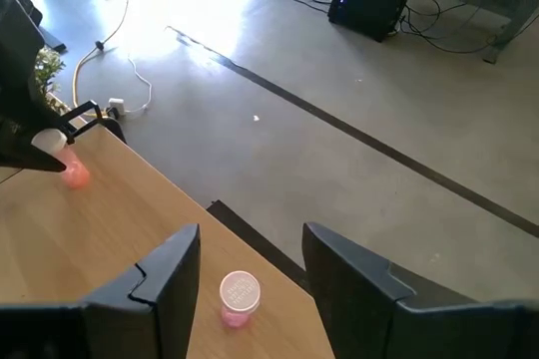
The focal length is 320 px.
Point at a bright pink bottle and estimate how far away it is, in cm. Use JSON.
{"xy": [238, 298], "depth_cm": 20.4}
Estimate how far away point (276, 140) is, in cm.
170.9
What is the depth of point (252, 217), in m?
1.43
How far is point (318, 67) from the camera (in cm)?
210.4
